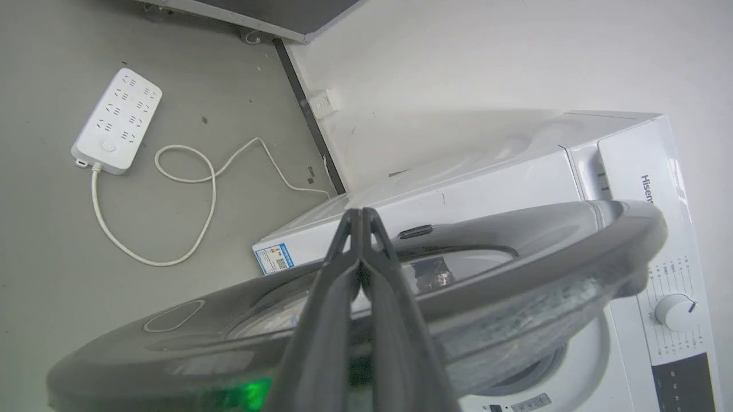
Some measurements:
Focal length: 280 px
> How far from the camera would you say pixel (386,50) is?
approx. 104.6 centimeters
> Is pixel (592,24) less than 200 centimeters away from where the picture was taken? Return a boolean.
true
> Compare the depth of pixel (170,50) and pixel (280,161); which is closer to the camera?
pixel (170,50)
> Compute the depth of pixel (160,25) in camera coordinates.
approx. 74.7 centimeters
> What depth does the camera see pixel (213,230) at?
approx. 70.2 centimeters
